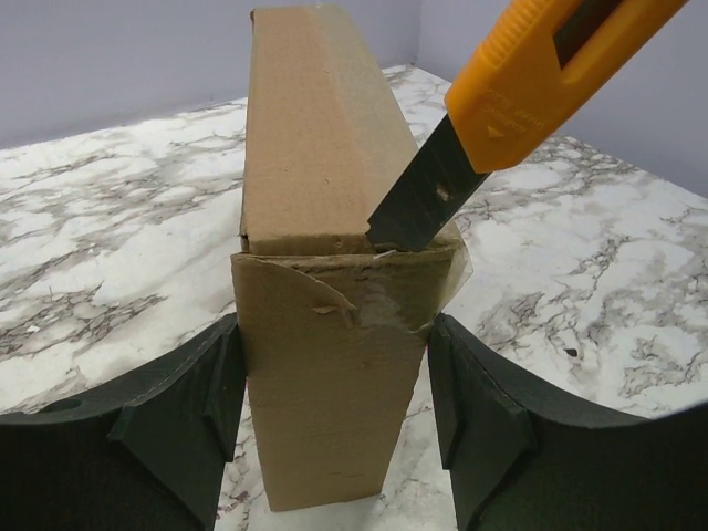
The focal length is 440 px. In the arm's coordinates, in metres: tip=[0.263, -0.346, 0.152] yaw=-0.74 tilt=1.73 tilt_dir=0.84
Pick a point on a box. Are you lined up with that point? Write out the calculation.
Box: at (335, 314)
Where the gripper would land if lowered vertically: (338, 325)
Error right in the picture ≈ -0.001 m
Error up in the picture ≈ -0.011 m (as if seen from straight overhead; perspective puts the point's pixel above the landing spot)
Picture right, in the arm's axes = (cos(yaw), sin(yaw)) = (cos(-0.74), sin(-0.74)) = (0.738, -0.674)
Picture up, in the arm's axes = (-sin(yaw), cos(yaw)) = (0.674, 0.738)
Move = error right × picture right + error up × picture up = -0.001 × (0.738, -0.674) + (-0.011) × (0.674, 0.738) = (-0.008, -0.007) m
Goal = tip + move = (0.263, -0.346) + (-0.008, -0.007) = (0.255, -0.353) m
Length of the move = √((-0.008)² + (-0.007)²) = 0.011 m
Lined up (within 0.02 m)? 0.011 < 0.02, so yes
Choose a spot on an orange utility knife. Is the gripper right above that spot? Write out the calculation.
Orange utility knife: at (549, 54)
Where the gripper would land if lowered vertically: (338, 325)
Error right in the picture ≈ 0.032 m
Error up in the picture ≈ -0.023 m (as if seen from straight overhead; perspective puts the point's pixel above the landing spot)
Picture right, in the arm's axes = (cos(yaw), sin(yaw)) = (cos(-0.74), sin(-0.74)) = (0.738, -0.674)
Picture up, in the arm's axes = (-sin(yaw), cos(yaw)) = (0.674, 0.738)
Move = error right × picture right + error up × picture up = 0.032 × (0.738, -0.674) + (-0.023) × (0.674, 0.738) = (0.008, -0.039) m
Goal = tip + move = (0.263, -0.346) + (0.008, -0.039) = (0.271, -0.385) m
Length of the move = √(0.008² + (-0.039)²) = 0.040 m
Lined up (within 0.02 m)? 0.040 ≥ 0.02, so no
